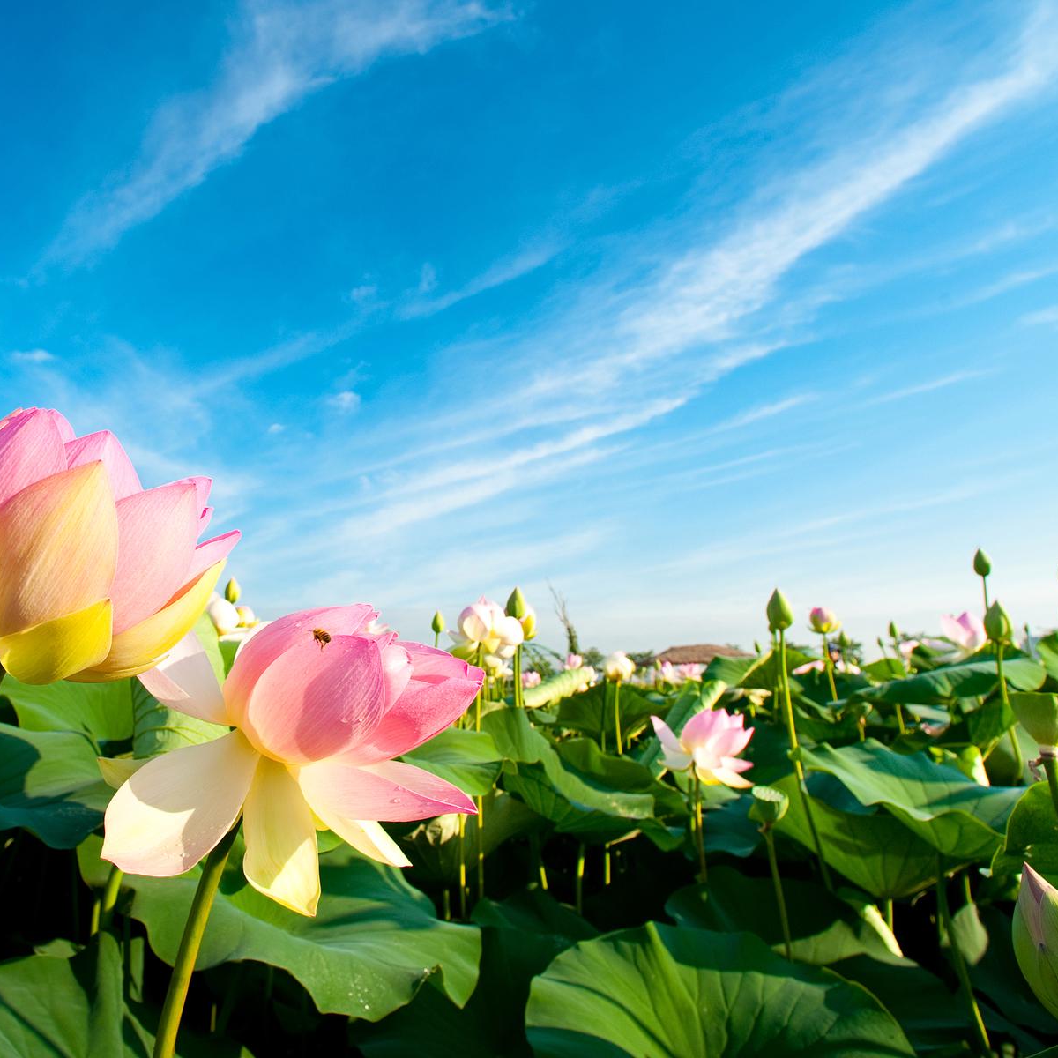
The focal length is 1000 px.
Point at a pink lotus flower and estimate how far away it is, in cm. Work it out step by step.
Location: (294, 750)
Endpoints: (104, 845), (469, 665)
Size in pixels = sqrt((469 - 104)^2 + (845 - 665)^2) = 407 px
Physical size: about 19.6 cm
Distance = focal length * physical size / size in pixels = 1000 * 19.6 / 407 = 48.2 cm
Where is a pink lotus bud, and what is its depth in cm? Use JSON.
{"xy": [61, 554], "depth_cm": 41.2}
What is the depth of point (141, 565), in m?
0.43
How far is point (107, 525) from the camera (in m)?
0.41
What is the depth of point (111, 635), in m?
0.42
